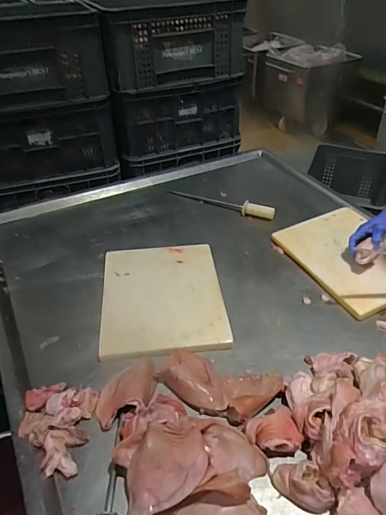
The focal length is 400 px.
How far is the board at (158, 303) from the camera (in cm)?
102.2
